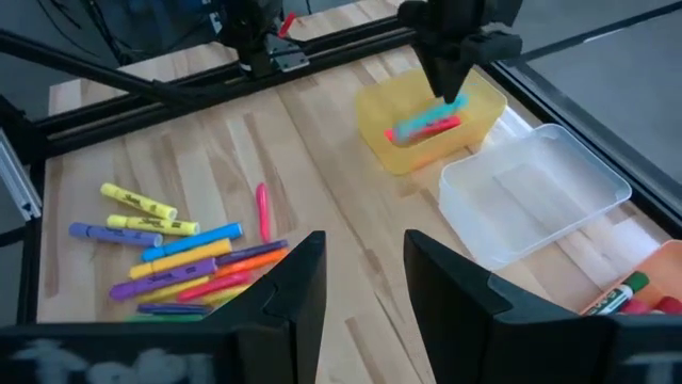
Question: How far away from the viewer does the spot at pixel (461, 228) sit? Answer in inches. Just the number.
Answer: 16.3

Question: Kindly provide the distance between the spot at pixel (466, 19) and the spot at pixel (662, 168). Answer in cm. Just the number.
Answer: 172.6

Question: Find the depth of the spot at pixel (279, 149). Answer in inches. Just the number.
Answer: 20.7

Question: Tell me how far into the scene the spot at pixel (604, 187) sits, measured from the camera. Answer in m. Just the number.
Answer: 0.416

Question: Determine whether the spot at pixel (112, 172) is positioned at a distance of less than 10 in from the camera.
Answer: No.

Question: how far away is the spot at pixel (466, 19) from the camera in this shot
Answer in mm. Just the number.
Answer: 381

